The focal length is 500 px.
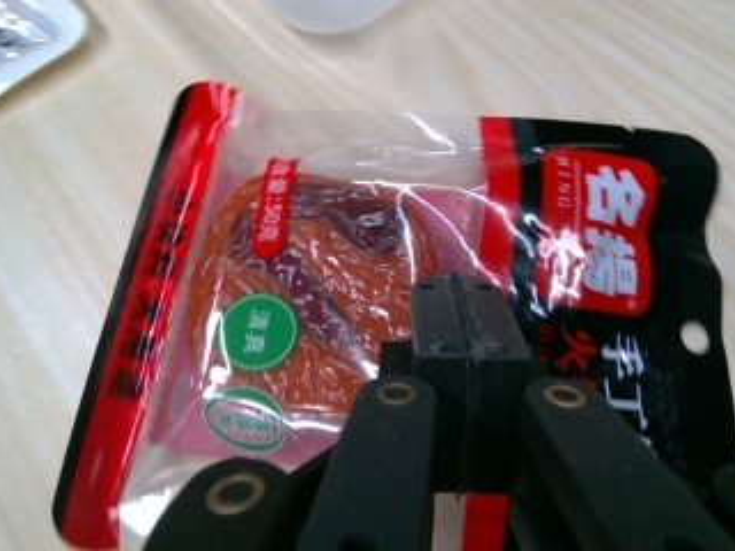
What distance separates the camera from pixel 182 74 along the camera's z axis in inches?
6.54

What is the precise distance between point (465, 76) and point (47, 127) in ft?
0.435

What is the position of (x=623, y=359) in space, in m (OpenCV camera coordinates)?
(0.050, 0.016, 0.093)

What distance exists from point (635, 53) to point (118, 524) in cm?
18.8

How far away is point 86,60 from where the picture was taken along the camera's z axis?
17.1 cm

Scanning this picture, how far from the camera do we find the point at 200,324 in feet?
0.395

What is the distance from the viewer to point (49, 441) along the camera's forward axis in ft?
0.422

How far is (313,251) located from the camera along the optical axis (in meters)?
0.109

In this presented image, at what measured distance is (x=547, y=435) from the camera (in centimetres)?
6.1

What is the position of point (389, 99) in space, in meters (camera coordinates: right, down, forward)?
(0.007, -0.055, 0.157)

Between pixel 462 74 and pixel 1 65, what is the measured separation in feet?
0.478

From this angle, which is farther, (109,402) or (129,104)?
(129,104)

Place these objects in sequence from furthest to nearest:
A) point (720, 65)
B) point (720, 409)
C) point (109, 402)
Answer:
point (720, 65), point (109, 402), point (720, 409)

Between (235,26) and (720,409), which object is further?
(235,26)

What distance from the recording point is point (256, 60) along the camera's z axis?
166 mm

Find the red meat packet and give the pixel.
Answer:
(329, 285)

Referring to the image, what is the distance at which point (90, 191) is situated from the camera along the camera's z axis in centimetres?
15.3

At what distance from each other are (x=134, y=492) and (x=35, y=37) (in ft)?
0.500
